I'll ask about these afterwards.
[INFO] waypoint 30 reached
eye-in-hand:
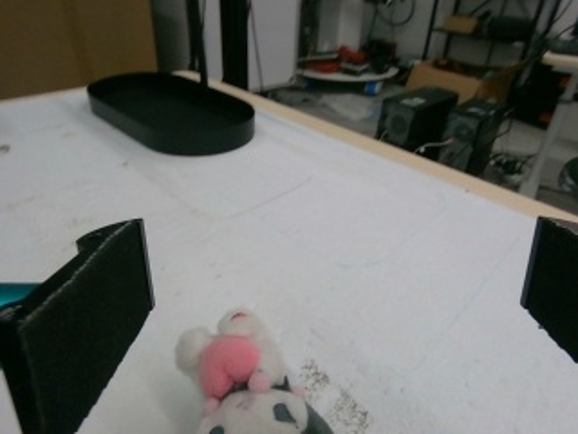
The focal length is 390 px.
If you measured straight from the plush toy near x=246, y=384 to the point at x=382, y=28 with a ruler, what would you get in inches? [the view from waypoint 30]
The direct distance between the plush toy near x=246, y=384 and the point at x=382, y=28 works out to 139.2in.
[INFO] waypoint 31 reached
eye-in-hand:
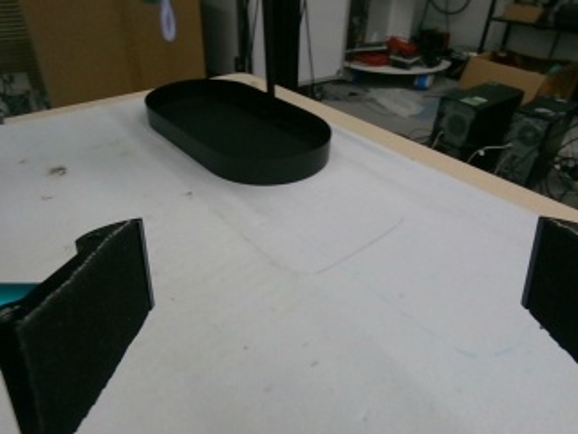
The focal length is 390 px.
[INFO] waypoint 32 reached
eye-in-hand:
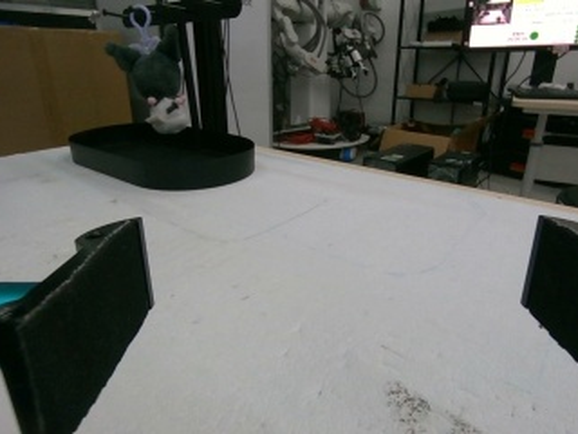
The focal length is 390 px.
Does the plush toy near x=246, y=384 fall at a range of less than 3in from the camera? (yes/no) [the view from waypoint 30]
No
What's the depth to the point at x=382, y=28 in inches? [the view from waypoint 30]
Along the camera's viewing axis, the point at x=382, y=28 is 126.5in out.
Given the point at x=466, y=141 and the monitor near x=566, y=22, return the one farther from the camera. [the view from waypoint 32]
Of the point at x=466, y=141 and the monitor near x=566, y=22, the camera is farther from the point at x=466, y=141.
